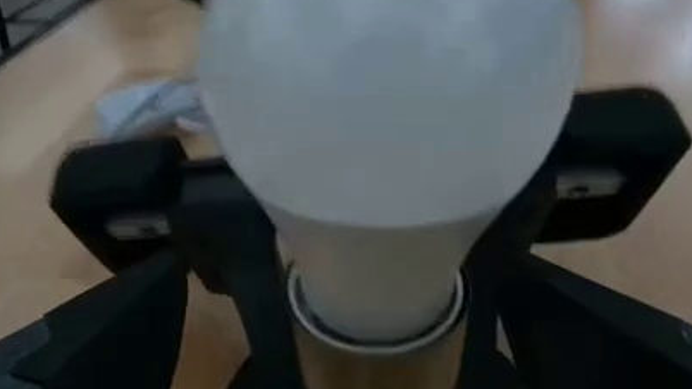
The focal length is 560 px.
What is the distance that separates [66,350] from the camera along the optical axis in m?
0.064

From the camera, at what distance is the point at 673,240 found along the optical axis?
24.8 cm

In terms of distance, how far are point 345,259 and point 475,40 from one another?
0.114 feet

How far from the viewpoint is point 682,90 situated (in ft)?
1.142

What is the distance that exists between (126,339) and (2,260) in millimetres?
216

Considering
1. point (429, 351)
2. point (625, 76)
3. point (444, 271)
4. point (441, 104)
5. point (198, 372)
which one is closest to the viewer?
point (441, 104)

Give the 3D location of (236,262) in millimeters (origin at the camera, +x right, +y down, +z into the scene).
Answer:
(-31, 19, 160)

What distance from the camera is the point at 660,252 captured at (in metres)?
0.243

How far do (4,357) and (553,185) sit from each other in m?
0.146

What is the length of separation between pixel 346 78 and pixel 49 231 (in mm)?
250

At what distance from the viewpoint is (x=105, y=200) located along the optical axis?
16.6 centimetres

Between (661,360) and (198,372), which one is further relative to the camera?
(198,372)

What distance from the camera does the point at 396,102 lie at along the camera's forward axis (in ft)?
0.217

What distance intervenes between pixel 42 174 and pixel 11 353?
278mm

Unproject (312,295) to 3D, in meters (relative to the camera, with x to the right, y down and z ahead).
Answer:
(-0.006, 0.019, 0.105)

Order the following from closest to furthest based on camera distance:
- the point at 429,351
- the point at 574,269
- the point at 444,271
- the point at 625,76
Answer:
the point at 444,271
the point at 429,351
the point at 574,269
the point at 625,76

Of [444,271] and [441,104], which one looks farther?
[444,271]

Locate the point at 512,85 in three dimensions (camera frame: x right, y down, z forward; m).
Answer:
(0.019, -0.013, 0.068)

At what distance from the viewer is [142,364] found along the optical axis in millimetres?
82

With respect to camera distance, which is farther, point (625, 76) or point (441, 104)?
point (625, 76)

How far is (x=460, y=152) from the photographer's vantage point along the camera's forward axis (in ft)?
0.229

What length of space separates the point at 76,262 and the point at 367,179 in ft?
0.720

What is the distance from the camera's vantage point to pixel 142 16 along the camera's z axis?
1.653 ft
